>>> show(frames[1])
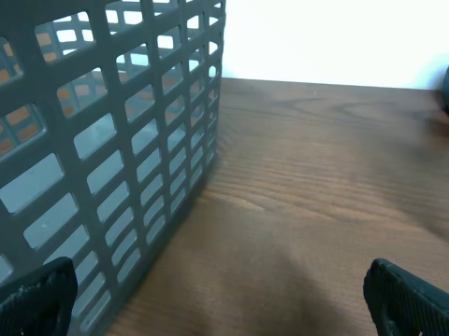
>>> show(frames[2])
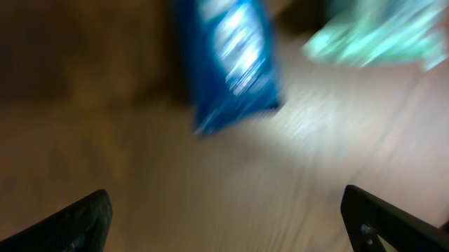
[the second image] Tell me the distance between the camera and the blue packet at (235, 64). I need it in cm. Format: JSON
{"value_cm": 12.3}
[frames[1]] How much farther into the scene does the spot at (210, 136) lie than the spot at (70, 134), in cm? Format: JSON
{"value_cm": 18.4}
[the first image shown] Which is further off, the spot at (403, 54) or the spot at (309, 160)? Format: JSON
{"value": "spot at (403, 54)"}
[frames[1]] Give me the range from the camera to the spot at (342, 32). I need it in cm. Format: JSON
{"value_cm": 51.8}
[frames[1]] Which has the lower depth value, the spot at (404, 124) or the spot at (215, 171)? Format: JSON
{"value": "spot at (215, 171)"}
